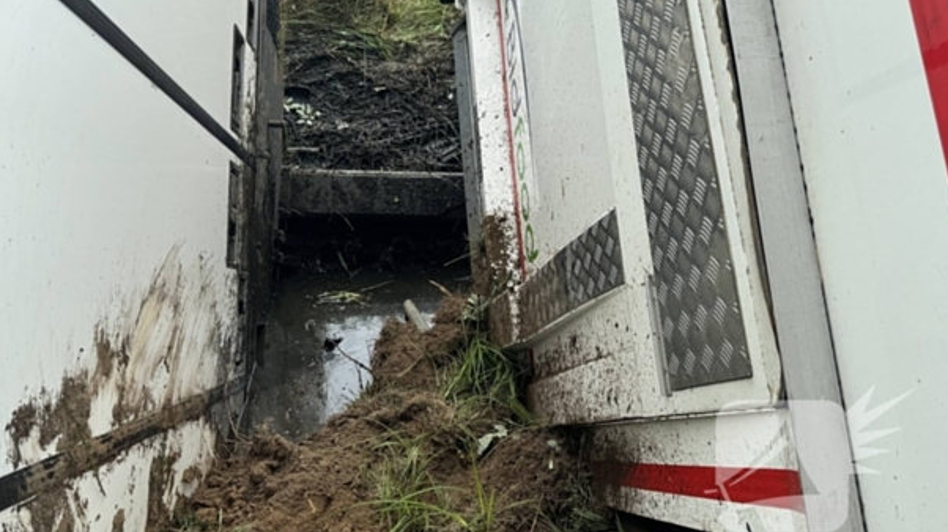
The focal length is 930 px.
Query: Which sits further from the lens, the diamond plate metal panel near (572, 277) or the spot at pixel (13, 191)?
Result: the diamond plate metal panel near (572, 277)
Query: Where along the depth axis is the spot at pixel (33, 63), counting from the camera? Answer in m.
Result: approximately 2.211 m
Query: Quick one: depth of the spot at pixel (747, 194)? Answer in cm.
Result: approximately 192.9 cm
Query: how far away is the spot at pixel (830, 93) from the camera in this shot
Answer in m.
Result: approximately 1.801 m
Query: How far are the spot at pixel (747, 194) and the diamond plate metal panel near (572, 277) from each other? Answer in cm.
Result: approximately 95.5 cm
